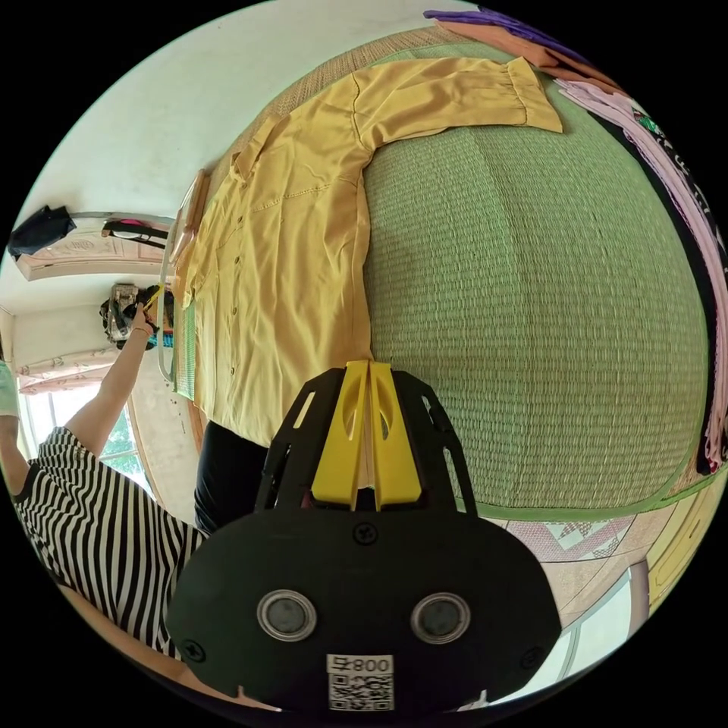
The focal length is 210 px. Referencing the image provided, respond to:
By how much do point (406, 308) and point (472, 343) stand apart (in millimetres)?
70

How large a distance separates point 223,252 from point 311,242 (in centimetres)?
36.8

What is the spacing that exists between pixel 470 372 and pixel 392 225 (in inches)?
6.65

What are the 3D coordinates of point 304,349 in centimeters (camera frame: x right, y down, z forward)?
(-8.0, -2.6, 26.6)

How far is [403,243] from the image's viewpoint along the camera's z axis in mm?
191

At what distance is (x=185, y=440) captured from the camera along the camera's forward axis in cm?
247.5

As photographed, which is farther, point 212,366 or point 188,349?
point 188,349

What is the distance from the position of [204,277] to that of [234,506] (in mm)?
658

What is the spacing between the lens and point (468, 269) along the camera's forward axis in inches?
6.25

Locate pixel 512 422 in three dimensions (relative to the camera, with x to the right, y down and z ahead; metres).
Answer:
(0.118, 0.043, 0.144)

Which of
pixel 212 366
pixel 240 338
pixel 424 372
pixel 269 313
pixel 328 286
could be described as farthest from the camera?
pixel 212 366

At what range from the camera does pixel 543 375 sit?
0.427 ft

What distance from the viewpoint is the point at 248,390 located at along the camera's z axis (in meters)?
0.361

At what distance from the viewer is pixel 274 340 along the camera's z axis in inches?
11.72

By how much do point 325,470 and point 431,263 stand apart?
0.188 m

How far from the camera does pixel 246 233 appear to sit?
0.345 metres

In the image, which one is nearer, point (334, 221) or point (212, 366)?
point (334, 221)

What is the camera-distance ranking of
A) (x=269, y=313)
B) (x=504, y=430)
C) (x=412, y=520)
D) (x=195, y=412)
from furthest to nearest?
(x=195, y=412)
(x=269, y=313)
(x=504, y=430)
(x=412, y=520)

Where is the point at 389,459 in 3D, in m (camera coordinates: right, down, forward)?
(0.008, 0.031, 0.070)

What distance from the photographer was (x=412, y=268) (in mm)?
188

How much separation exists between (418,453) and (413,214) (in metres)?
0.219

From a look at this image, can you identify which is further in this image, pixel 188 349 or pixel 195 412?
pixel 195 412

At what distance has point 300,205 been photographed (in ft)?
0.870
